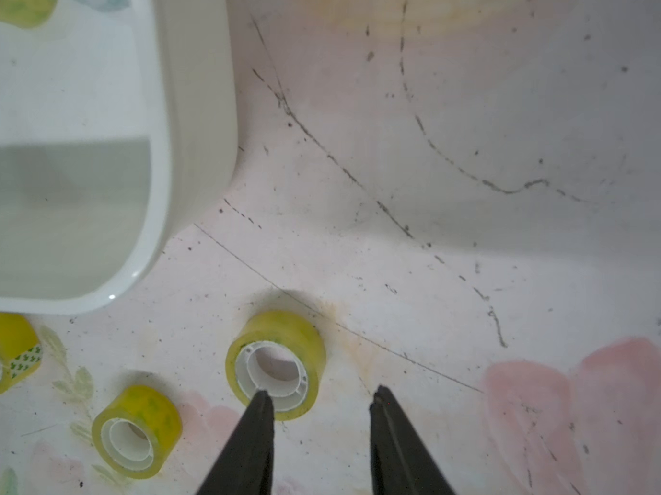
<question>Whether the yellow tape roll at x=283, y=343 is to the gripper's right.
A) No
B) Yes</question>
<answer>A)</answer>
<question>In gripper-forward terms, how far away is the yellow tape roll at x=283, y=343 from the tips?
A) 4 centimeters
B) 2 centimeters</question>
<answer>A)</answer>
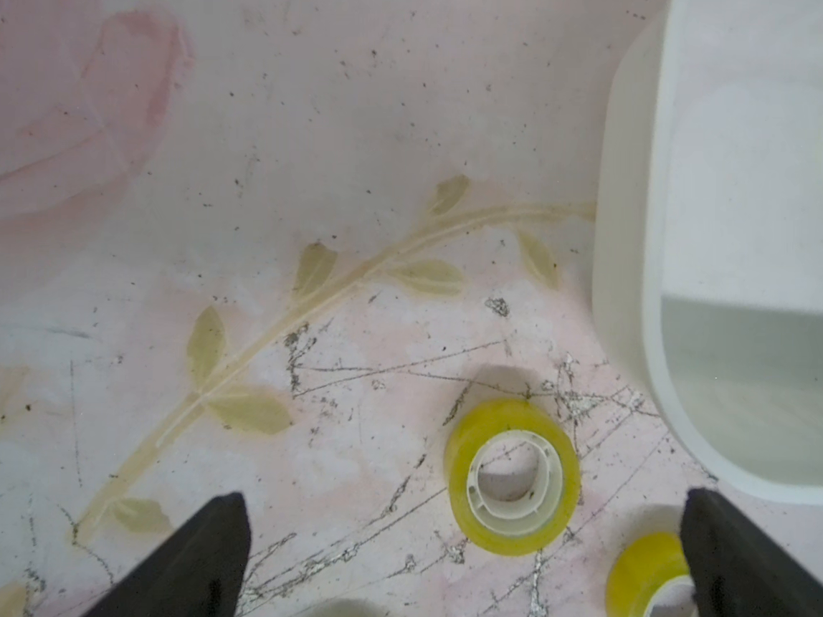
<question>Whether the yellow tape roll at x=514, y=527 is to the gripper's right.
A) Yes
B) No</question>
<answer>A)</answer>
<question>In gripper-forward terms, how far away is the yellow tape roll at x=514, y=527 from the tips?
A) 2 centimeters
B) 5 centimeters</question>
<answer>B)</answer>
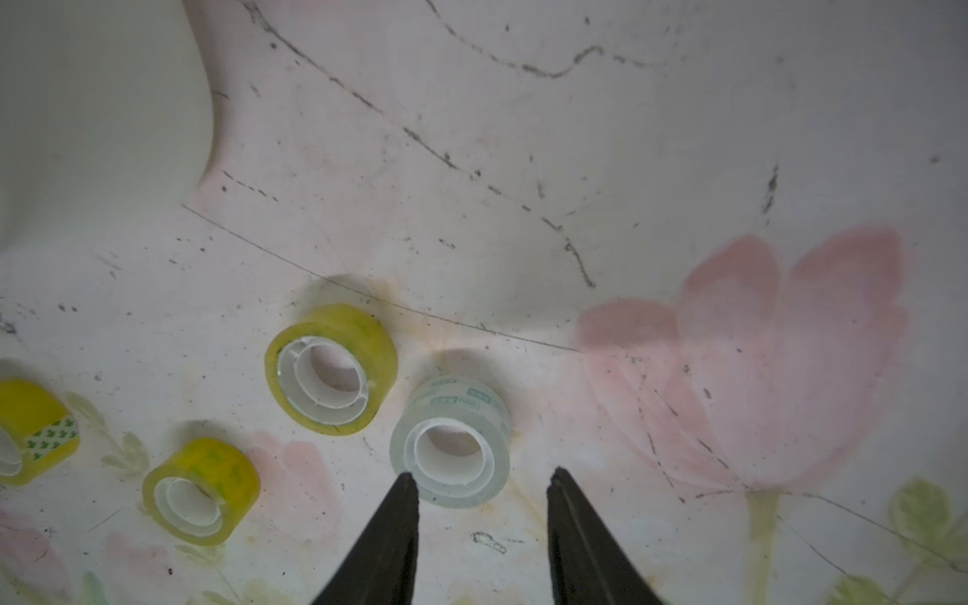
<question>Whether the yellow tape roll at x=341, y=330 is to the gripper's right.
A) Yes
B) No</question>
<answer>B)</answer>
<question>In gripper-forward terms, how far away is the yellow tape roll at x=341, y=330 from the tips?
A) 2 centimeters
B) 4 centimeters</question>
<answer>B)</answer>
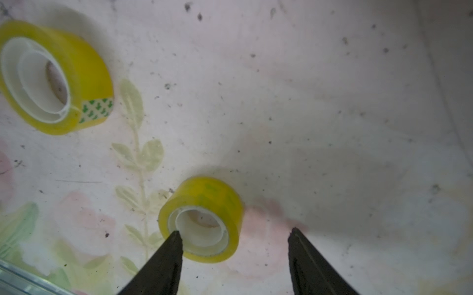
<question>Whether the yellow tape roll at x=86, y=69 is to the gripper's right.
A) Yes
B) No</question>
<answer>B)</answer>
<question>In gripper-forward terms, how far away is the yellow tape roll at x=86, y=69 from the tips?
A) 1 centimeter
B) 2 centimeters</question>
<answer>B)</answer>
